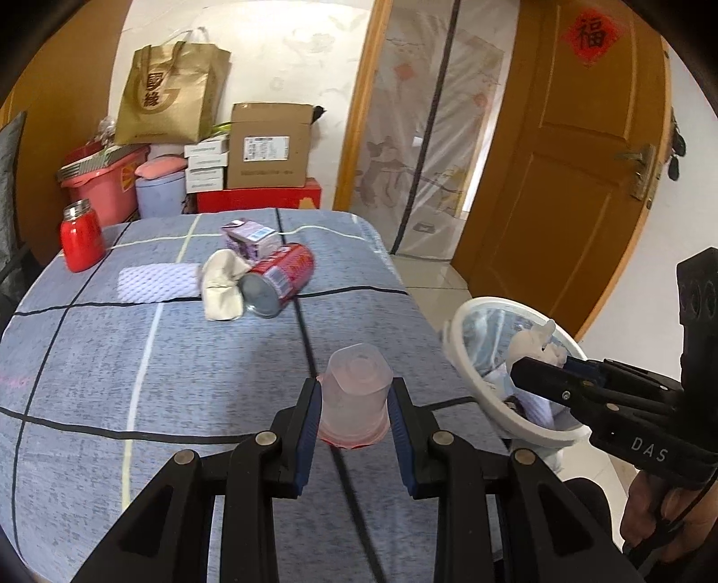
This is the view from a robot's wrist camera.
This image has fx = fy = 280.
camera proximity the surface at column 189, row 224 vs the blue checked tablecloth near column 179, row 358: blue checked tablecloth near column 179, row 358
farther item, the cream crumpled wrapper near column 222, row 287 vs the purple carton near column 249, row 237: purple carton
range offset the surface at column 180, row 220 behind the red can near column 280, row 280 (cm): 16.3
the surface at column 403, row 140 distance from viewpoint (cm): 112.4
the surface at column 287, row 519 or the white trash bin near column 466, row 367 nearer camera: surface at column 287, row 519
